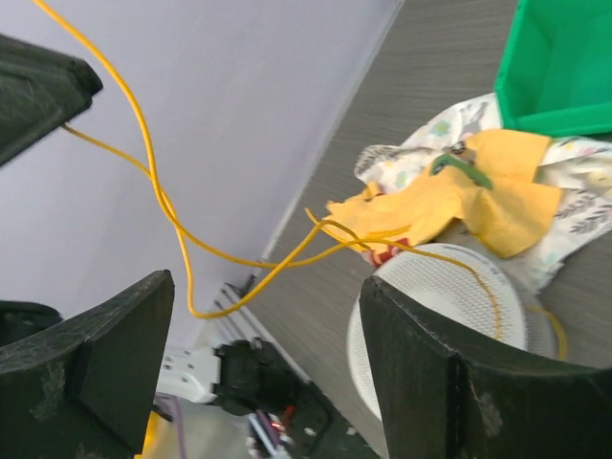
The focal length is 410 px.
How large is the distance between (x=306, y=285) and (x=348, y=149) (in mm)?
255

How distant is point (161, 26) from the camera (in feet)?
2.187

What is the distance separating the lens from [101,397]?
0.086 m

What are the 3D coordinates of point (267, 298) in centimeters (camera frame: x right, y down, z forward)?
(-7.3, 12.9, 76.6)

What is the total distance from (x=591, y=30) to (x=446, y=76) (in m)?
0.185

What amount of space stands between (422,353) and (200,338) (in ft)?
2.796

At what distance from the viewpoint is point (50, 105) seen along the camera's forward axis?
5.92 inches

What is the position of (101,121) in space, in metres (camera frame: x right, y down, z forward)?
(-0.340, -0.179, 0.662)

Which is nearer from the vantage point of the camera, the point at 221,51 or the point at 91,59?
the point at 91,59

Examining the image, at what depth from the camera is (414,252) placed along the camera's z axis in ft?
1.575

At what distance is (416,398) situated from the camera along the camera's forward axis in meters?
0.095

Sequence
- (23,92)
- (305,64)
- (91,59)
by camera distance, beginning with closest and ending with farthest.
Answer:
1. (23,92)
2. (91,59)
3. (305,64)

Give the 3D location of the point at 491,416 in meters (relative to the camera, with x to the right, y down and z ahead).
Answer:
(0.028, 0.028, 0.064)

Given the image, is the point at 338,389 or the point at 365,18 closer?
the point at 338,389

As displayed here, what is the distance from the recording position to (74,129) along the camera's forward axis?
64.2 cm

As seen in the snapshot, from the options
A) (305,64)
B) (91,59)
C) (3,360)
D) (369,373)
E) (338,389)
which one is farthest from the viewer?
(305,64)

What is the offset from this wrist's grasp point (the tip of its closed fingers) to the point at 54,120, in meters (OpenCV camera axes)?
(-0.083, -0.062, 0.005)

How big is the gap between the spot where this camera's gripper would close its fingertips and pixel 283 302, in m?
0.589

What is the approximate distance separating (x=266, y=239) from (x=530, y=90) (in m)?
0.562

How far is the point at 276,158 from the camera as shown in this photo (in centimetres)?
85.3

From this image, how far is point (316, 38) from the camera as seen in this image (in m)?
0.819

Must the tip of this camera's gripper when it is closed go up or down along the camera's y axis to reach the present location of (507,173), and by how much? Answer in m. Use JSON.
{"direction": "up", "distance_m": 0.082}

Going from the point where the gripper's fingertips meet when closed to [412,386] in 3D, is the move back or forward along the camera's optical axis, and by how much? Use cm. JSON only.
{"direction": "back", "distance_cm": 5.1}

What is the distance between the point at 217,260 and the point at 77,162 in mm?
328

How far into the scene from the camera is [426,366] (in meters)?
0.089

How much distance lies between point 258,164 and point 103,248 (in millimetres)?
337
